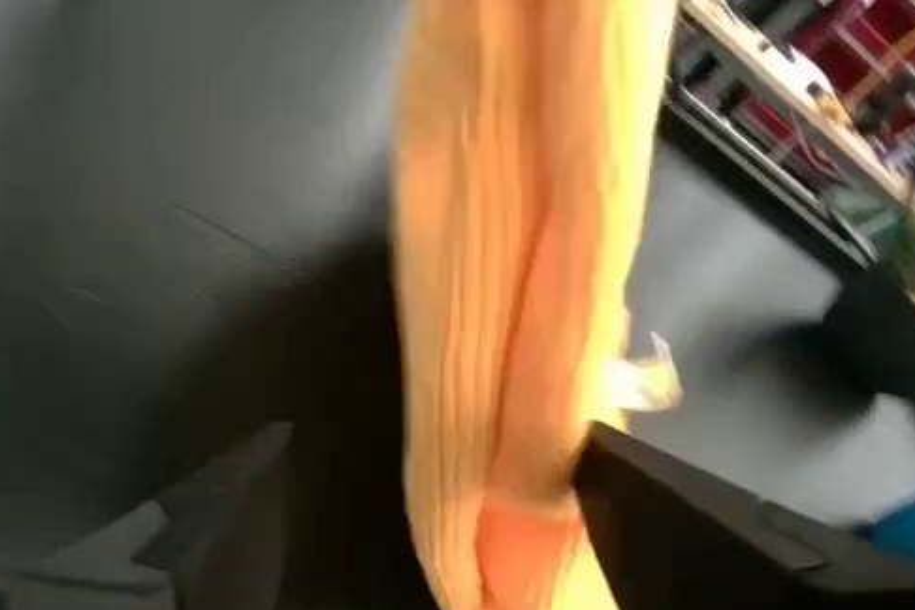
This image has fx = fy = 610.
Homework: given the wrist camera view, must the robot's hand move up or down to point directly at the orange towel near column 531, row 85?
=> Per the wrist feed, pointing the jaws at the orange towel needs a move up.
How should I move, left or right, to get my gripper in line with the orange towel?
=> Measured against the claw, the orange towel lies right.
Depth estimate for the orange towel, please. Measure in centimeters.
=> Looking through the camera, the orange towel is about 9.1 centimeters away.
